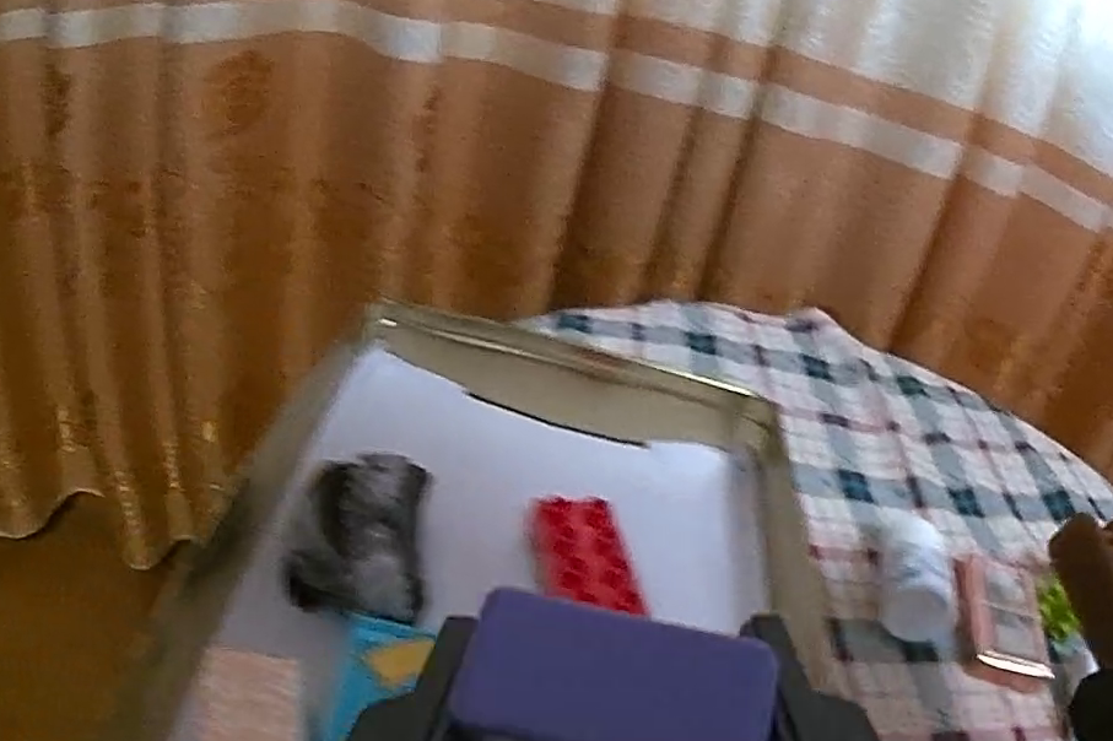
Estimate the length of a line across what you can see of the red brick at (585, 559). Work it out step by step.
True size ~ 3.5 cm
Edges: (536, 576), (626, 546)
Apparent size = sqrt((626 - 536)**2 + (576 - 546)**2) = 95 px
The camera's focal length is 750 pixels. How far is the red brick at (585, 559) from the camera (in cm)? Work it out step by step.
Distance = focal length * true size / apparent size = 750 * 3.5 / 95 = 27.6 cm
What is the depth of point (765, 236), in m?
0.63
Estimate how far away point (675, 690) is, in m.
0.09
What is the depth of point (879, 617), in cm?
32.5
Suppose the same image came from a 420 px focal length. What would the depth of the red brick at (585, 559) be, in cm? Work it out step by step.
Distance = focal length * true size / apparent size = 420 * 3.5 / 95 = 15.5 cm
